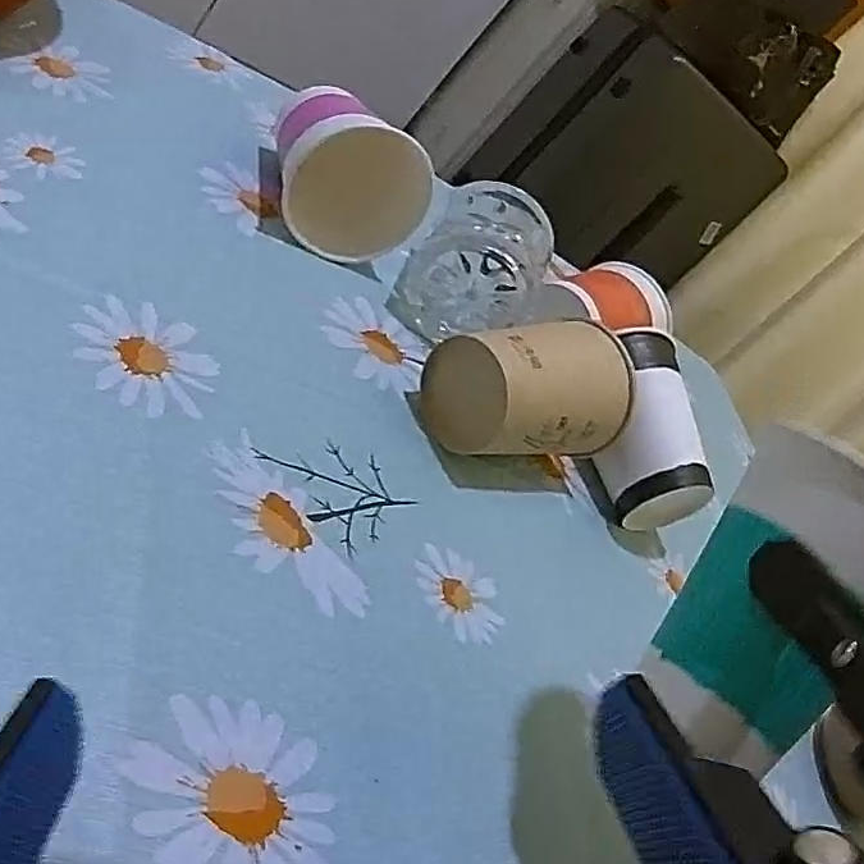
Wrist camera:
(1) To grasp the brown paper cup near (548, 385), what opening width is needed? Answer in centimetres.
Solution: 5.5 centimetres
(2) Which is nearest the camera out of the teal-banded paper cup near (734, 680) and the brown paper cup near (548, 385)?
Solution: The teal-banded paper cup is closest.
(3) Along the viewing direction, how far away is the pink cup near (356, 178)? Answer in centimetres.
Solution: Close to 35.8 centimetres.
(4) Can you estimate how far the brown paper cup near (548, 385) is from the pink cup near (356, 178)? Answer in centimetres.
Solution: It comes to 13.5 centimetres.
